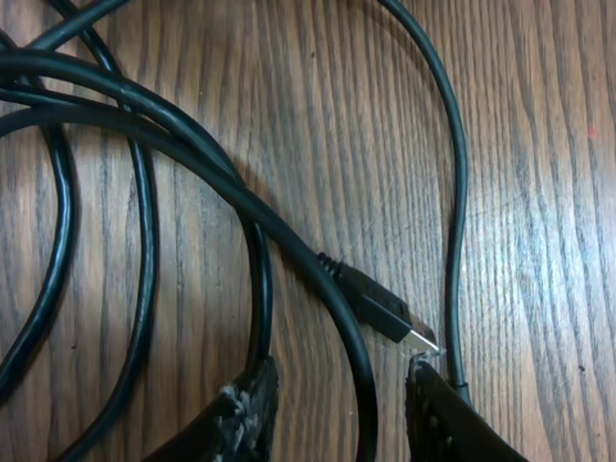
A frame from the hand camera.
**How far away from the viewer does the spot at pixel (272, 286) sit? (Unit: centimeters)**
13.5 centimeters

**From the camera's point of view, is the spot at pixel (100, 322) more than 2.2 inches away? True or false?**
True

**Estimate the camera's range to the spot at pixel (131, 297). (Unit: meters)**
0.133 meters

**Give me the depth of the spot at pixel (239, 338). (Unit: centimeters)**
13.6 centimeters

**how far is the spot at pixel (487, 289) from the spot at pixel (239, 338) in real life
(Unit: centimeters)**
8.8 centimeters

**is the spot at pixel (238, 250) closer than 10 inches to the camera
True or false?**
True

